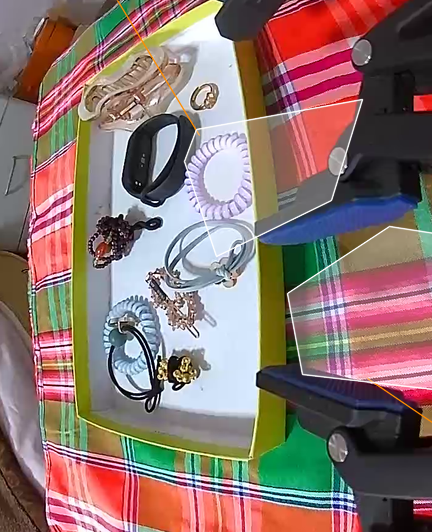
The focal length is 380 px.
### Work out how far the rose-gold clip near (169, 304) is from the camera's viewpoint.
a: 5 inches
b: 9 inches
b

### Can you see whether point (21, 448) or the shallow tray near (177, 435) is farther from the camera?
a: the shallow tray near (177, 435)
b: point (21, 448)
b

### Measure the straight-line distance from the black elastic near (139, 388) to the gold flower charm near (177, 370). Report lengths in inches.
2 inches

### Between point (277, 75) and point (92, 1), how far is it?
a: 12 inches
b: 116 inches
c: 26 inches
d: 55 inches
d

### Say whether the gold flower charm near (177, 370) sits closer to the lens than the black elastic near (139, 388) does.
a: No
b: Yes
b

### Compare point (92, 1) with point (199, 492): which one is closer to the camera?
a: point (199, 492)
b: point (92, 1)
a

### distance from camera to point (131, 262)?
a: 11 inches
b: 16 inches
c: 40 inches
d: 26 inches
a

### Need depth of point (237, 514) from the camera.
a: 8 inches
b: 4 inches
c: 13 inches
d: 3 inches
a

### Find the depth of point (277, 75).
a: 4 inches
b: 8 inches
b

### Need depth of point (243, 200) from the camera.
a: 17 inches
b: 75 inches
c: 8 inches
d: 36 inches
c

